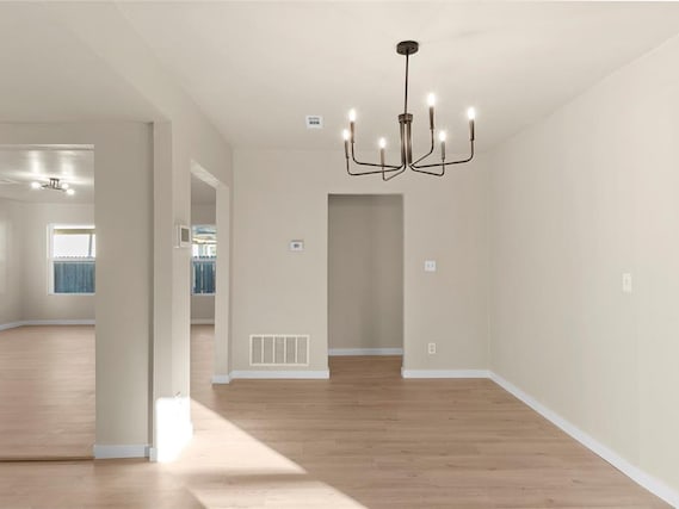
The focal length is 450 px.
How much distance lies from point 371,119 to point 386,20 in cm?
163

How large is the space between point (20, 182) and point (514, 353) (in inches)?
289

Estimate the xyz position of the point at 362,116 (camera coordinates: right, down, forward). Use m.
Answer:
(0.19, -1.16, 3.76)

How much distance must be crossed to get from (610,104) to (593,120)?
0.19 m

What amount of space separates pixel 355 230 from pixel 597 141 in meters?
3.64

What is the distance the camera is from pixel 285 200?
16.3 feet

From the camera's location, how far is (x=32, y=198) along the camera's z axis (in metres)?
8.39

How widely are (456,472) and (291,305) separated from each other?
263 centimetres

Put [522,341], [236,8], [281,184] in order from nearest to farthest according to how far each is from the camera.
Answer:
[236,8] < [522,341] < [281,184]

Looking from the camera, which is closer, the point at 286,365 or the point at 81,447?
the point at 81,447

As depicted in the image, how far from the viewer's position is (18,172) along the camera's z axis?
6037 mm

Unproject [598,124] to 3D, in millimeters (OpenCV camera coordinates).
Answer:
(1761, -885, 3065)

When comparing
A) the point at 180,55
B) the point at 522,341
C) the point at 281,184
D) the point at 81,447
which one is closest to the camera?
the point at 180,55

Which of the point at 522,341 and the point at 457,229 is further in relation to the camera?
the point at 457,229

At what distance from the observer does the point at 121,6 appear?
207 centimetres

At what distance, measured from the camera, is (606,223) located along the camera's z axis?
9.77ft

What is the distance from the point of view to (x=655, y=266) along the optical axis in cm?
254

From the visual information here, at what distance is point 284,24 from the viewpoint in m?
2.27

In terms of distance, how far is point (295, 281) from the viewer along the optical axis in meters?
4.95

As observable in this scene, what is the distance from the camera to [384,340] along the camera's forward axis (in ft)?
20.8

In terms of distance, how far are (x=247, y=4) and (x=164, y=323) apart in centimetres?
197

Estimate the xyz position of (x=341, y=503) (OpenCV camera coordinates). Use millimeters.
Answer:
(12, 1337, 2397)

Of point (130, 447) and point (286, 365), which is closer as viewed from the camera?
point (130, 447)
